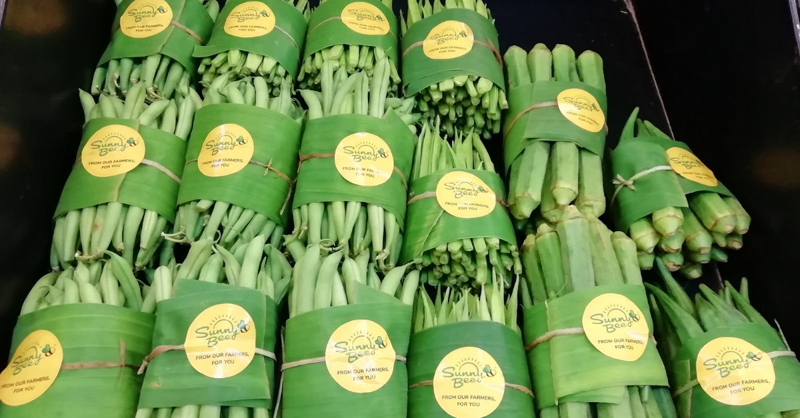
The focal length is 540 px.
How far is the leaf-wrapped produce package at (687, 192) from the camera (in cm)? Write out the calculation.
Edges: (625, 124), (740, 248)
True size ≈ 14.9 cm
Size in the image = √((740 - 625)² + (248 - 124)²) = 169 px
Depth = focal length · true size / size in the image = 540 · 14.9 / 169 = 47.6 cm
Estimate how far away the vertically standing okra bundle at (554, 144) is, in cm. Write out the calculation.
Edges: (555, 45), (554, 223)
True size ≈ 16.0 cm
Size in the image = √((555 - 554)² + (223 - 45)²) = 178 px
Depth = focal length · true size / size in the image = 540 · 16.0 / 178 = 48.5 cm
